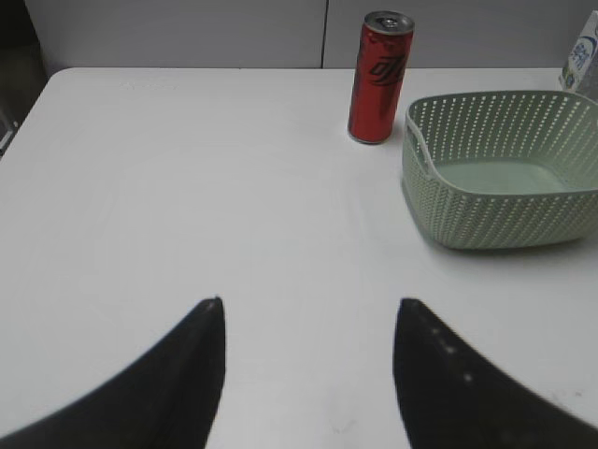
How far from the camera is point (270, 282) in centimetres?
40.2

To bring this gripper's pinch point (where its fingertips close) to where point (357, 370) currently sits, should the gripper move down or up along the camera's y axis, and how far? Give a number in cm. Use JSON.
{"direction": "down", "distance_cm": 8.6}

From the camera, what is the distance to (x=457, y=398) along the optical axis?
77 millimetres

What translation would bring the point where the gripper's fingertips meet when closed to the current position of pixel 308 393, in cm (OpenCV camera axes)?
(0.4, 9.8, 21.5)

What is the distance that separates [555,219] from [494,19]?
36.5cm

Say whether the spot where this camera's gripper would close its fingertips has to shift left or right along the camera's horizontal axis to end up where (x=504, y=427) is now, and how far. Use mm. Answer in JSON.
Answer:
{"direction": "right", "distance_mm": 26}

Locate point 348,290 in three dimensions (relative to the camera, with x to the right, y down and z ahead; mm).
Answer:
(43, 70, 399)

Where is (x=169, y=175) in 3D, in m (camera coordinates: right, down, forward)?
(-0.139, -0.036, 0.496)

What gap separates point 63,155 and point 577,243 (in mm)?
541

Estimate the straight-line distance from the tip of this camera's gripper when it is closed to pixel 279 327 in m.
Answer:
0.259

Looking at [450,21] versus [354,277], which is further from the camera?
[450,21]

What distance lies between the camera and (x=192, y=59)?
0.651 meters

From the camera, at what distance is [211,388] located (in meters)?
0.105

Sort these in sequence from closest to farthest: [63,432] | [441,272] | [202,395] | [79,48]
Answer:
[63,432] < [202,395] < [441,272] < [79,48]

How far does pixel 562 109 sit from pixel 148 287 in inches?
17.82

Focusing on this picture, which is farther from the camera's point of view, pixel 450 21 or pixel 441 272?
pixel 450 21

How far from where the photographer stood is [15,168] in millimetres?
496

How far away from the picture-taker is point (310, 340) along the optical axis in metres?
0.364

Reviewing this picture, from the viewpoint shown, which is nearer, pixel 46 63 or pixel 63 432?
pixel 63 432

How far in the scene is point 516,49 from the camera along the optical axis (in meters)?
0.665

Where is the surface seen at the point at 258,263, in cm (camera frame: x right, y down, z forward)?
(-3.7, 4.9, 41.6)

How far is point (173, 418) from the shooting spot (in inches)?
3.10

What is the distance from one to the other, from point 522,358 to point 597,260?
0.472 feet

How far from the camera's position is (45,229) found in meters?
0.437

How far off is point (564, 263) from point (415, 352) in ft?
1.298

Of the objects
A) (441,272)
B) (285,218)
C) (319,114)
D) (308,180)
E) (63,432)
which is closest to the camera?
(63,432)
